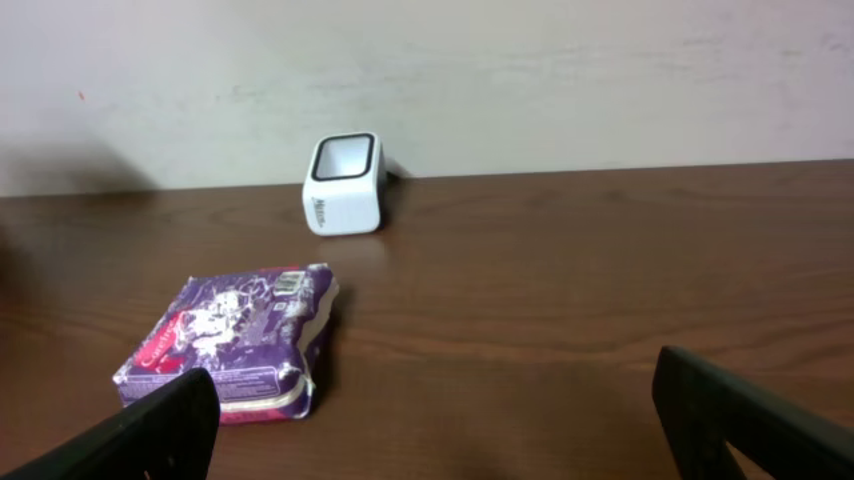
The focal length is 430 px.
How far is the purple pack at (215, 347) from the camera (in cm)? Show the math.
True size ≈ 12.8 cm
Endpoints: (133, 354), (323, 340)
Size in pixels = √((323 - 133)² + (354 - 340)²) = 191 px
Distance = focal length · true size / size in pixels = 430 · 12.8 / 191 = 28.8 cm
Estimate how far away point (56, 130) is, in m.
0.719
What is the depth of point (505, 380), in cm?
30.4
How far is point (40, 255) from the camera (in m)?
0.581
